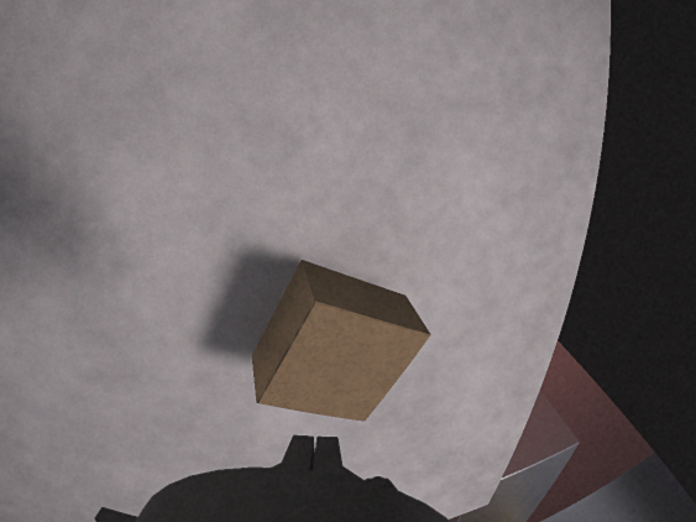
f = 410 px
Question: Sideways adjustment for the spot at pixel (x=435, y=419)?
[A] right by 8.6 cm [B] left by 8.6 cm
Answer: [A]

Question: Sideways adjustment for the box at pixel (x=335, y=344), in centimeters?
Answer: Right by 0.5 cm.

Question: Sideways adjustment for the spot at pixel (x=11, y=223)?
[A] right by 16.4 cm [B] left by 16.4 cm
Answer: [B]

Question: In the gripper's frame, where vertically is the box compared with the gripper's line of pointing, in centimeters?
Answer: Up by 1.1 cm.

